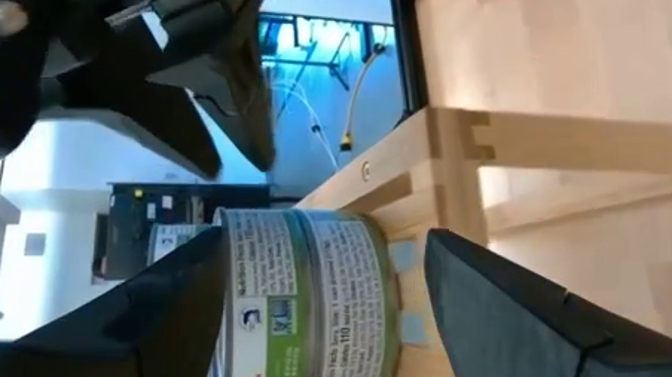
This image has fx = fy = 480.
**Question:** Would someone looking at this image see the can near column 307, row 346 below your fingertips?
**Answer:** Yes

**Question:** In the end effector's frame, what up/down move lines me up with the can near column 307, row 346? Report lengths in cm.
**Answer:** 6.8cm down

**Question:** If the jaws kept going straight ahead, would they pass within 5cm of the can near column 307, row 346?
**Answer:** No

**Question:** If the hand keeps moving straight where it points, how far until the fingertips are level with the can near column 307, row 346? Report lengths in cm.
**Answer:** 4.4cm

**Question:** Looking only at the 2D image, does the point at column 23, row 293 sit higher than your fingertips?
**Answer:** No

